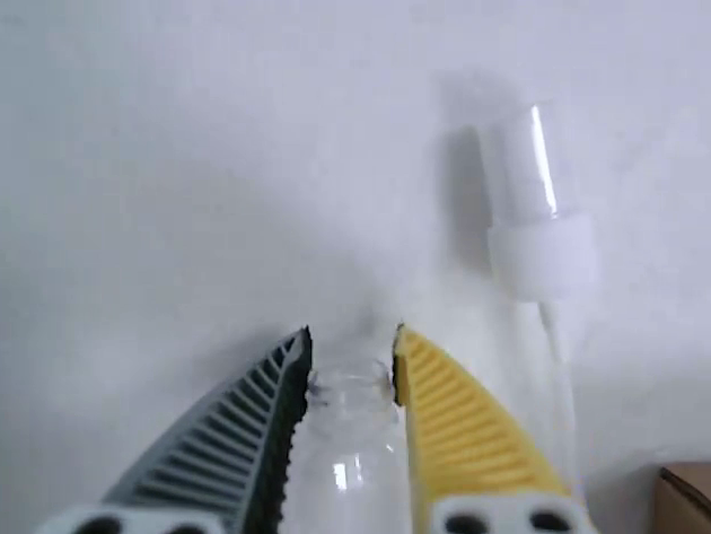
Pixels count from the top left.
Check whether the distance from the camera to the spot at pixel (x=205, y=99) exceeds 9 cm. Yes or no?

Yes

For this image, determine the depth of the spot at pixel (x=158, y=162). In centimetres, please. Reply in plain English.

Measured from the camera, the spot at pixel (x=158, y=162) is 13.9 cm away.

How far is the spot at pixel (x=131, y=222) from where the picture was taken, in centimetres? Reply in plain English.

Measured from the camera, the spot at pixel (x=131, y=222) is 14.2 cm away.

